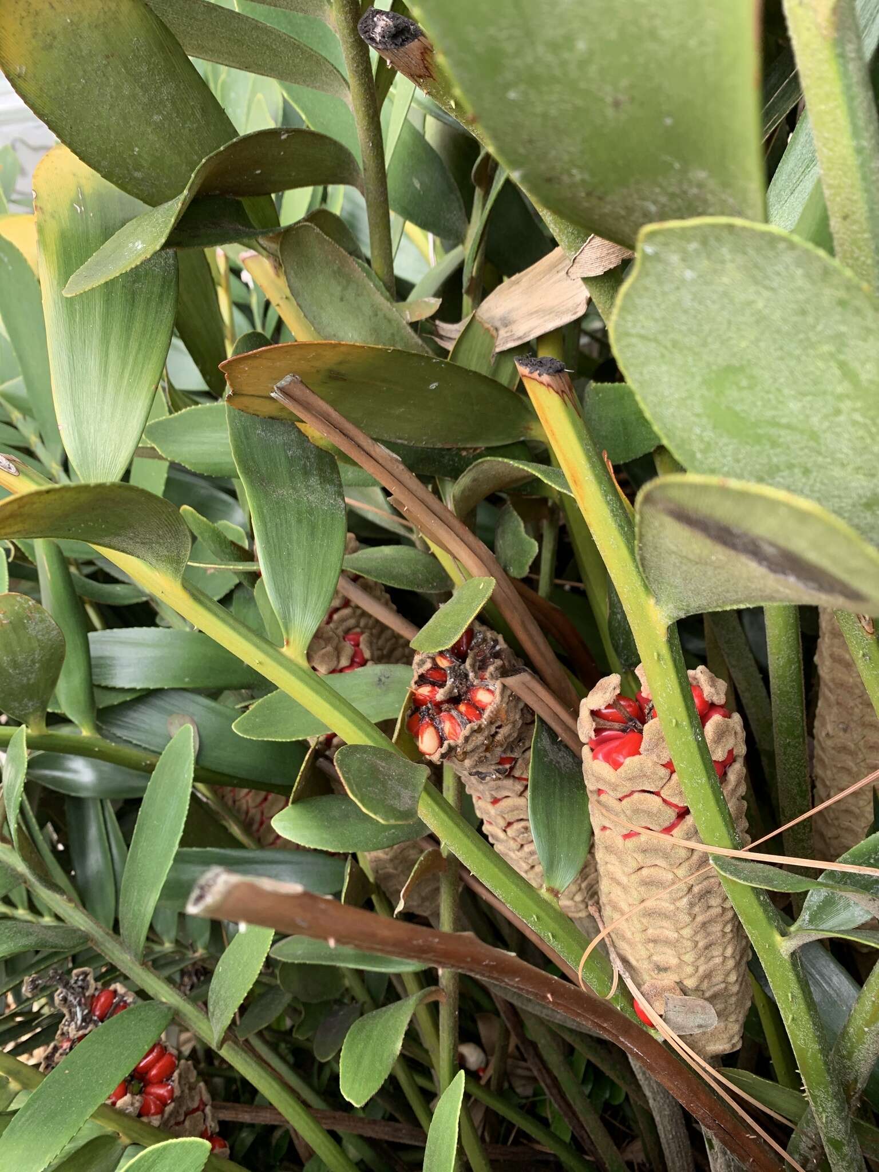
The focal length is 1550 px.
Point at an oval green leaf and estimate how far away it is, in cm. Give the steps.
Location: (98, 321)
Edge pixels: (74, 155), (118, 478)
Span in the image = √((118 − 74)² + (478 − 155)²) = 326 px
Physical span ≈ 13.8 cm
Depth = focal length × physical span / span in the image = 1550 × 13.8 / 326 = 65.6 cm
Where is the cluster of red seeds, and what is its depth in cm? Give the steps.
Location: (147, 1070)
Edge pixels: (94, 995), (212, 1151)
Span in the image = √((212 − 94)² + (1151 − 995)²) = 196 px
Physical span ≈ 9.8 cm
Depth = focal length × physical span / span in the image = 1550 × 9.8 / 196 = 77.5 cm
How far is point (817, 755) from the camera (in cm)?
73.1
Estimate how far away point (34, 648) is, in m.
0.723
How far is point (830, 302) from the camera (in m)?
0.415
